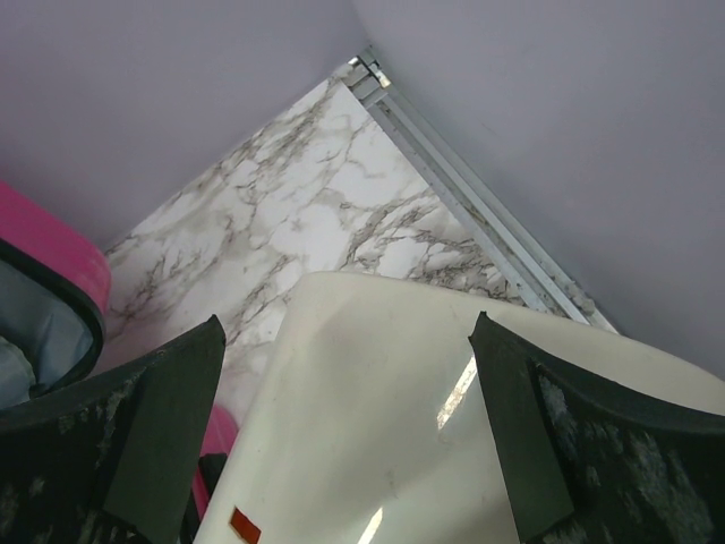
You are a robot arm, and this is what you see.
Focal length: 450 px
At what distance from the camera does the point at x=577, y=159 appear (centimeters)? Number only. 28.6
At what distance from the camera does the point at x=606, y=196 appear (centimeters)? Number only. 28.1
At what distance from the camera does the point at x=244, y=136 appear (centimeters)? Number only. 57.8
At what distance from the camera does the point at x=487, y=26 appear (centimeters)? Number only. 28.0
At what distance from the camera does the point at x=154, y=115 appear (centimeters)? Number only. 50.2
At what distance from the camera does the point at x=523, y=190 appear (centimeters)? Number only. 39.0
